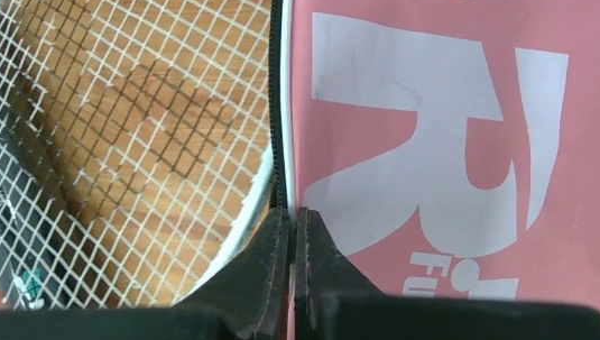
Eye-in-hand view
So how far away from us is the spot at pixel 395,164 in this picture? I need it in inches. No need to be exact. 7 inches
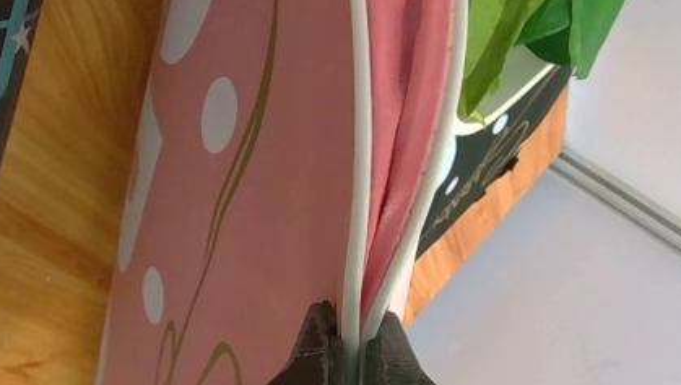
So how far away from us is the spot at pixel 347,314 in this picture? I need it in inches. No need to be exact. 5 inches
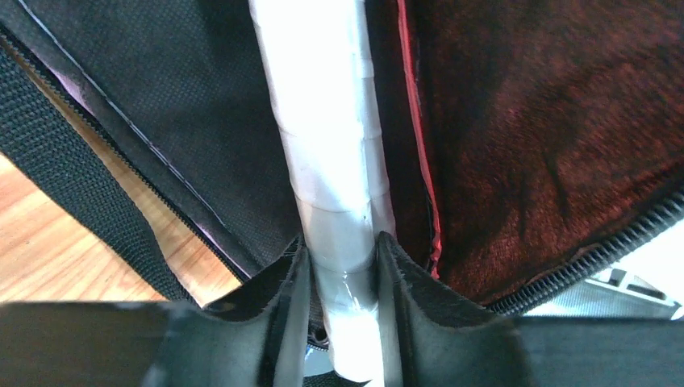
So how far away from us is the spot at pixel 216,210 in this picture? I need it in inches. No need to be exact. 6 inches
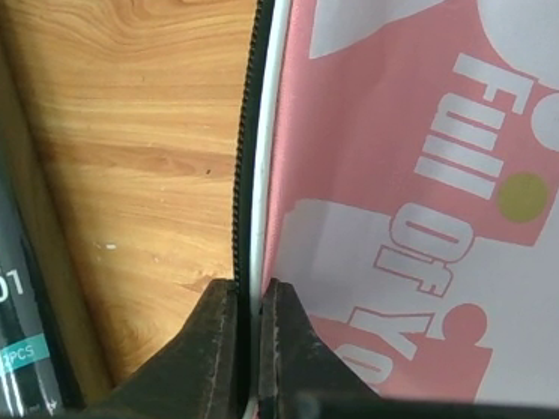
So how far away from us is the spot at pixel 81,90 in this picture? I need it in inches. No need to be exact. 16 inches
